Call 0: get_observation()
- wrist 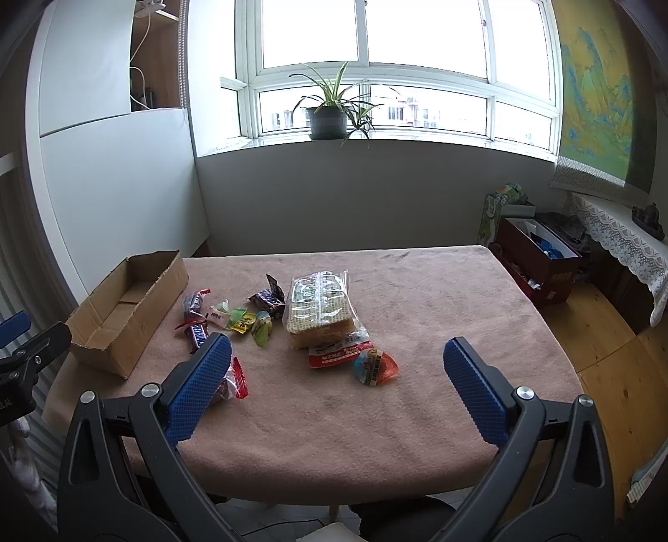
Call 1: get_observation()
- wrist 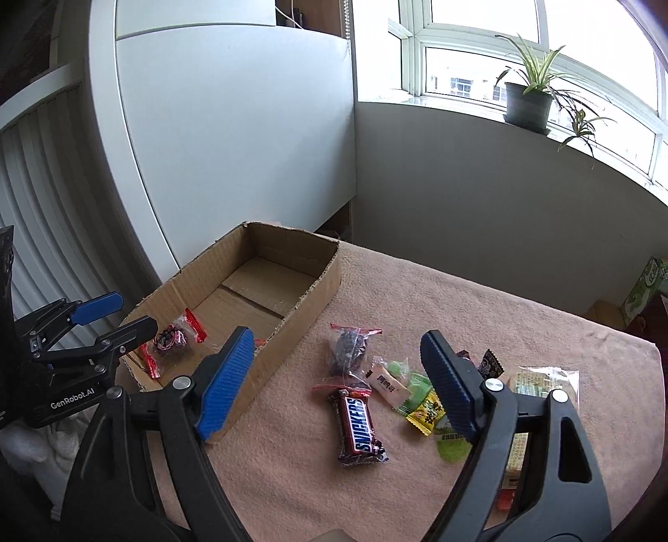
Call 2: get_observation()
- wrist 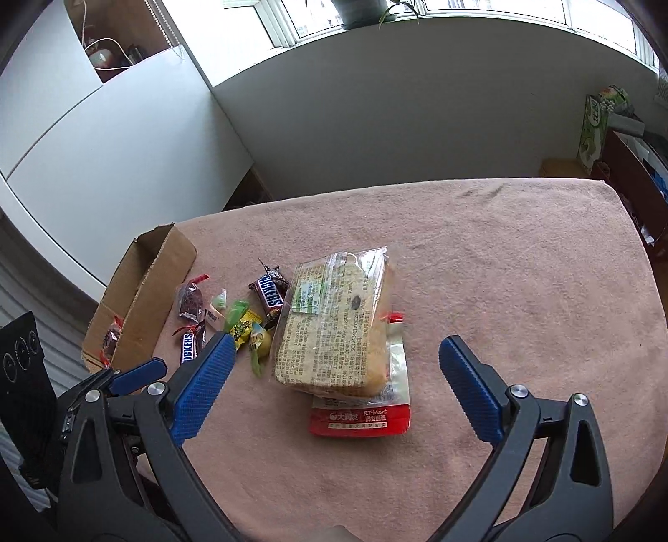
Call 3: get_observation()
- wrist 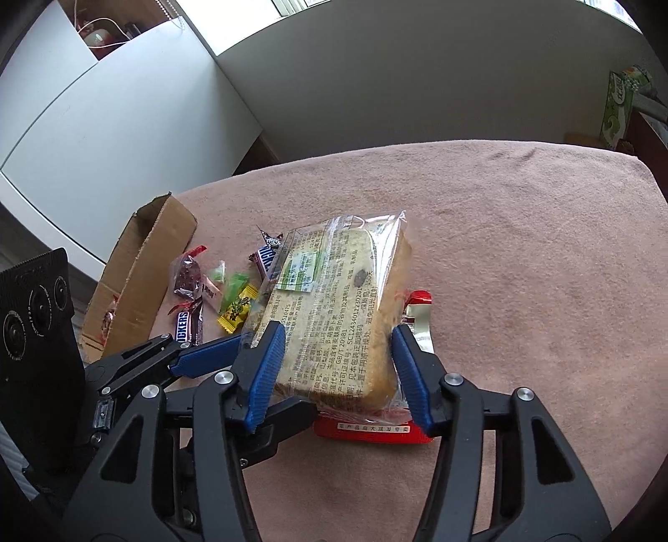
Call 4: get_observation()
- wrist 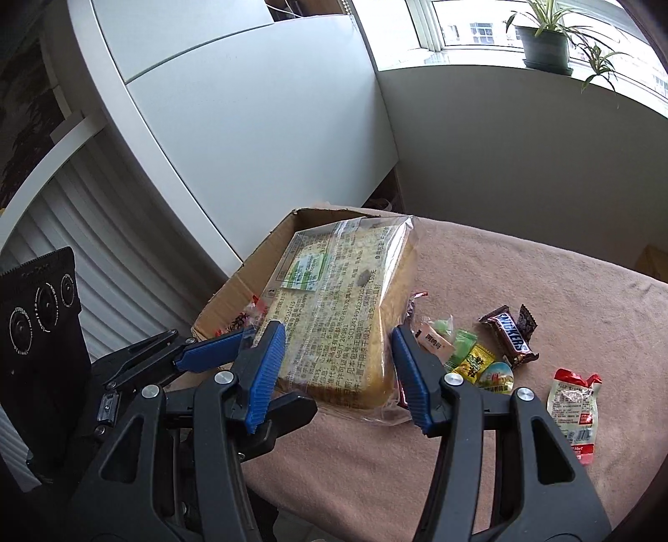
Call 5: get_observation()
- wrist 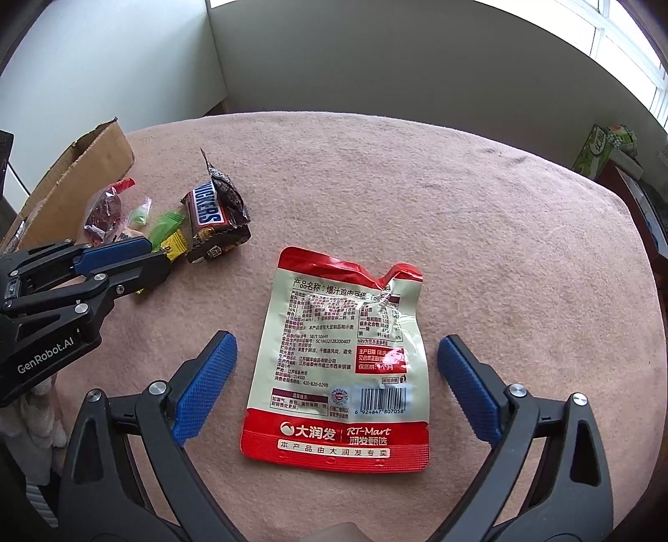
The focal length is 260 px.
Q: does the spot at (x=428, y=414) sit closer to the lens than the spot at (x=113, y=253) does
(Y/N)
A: Y
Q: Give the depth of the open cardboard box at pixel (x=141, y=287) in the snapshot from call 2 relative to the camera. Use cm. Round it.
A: 27
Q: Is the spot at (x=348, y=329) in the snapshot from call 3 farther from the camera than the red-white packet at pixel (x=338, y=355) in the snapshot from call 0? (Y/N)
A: N
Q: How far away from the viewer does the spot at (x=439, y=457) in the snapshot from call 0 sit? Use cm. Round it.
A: 18
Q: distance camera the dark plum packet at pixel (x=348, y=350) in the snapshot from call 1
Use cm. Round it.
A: 23
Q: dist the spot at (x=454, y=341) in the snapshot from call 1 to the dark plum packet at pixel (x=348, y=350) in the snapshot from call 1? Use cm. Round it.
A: 13
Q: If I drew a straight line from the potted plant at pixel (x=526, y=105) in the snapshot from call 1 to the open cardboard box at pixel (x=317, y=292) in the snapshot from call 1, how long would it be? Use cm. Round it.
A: 68
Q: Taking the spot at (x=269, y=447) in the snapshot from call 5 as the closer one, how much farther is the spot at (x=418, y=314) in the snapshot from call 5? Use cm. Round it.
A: 4
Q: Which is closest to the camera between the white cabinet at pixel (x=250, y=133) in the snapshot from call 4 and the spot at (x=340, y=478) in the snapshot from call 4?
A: spot at (x=340, y=478) in the snapshot from call 4
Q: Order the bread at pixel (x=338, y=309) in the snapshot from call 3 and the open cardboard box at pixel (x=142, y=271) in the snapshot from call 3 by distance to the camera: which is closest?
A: bread
